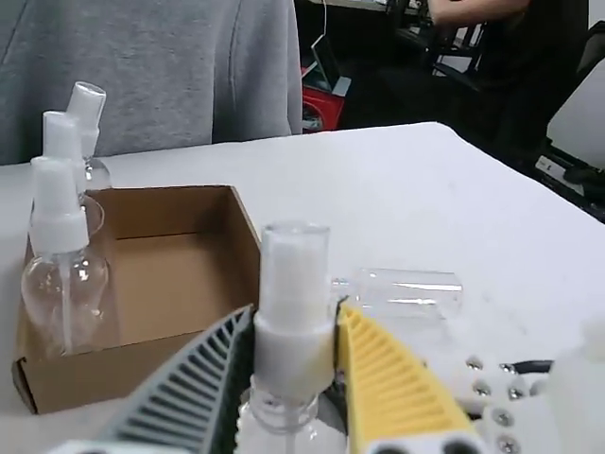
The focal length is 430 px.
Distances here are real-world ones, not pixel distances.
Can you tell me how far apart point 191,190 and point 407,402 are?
0.34 m

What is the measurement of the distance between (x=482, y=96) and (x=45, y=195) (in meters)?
1.66

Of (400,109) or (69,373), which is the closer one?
(69,373)

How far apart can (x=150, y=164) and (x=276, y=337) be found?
1.473 feet

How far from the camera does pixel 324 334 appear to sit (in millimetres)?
114

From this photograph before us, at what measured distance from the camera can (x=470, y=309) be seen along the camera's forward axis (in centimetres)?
39.3

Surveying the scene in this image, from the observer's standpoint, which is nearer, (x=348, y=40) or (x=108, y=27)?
(x=108, y=27)

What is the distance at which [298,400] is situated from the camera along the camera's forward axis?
0.12m

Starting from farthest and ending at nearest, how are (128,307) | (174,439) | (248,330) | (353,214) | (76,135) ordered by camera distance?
(353,214) > (128,307) > (76,135) > (248,330) > (174,439)

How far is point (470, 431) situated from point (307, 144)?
21.63 inches

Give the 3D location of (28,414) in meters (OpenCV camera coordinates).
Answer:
(-0.173, 0.118, 0.268)

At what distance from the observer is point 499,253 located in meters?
0.47

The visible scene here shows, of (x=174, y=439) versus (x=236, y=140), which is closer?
(x=174, y=439)

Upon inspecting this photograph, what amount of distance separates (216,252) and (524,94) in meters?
1.49

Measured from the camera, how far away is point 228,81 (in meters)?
0.58

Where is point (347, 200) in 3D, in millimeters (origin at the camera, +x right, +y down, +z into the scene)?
(52, -32, 510)

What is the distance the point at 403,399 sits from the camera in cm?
8.7

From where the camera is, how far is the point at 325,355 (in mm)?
116

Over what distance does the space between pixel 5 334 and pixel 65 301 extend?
4.77 inches

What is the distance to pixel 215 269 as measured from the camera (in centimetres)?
39.2

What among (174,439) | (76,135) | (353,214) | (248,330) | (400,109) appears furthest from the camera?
(400,109)

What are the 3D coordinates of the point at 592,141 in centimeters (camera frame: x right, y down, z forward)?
(130.1, -38.7, 193.2)

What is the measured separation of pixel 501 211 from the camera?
0.54 meters
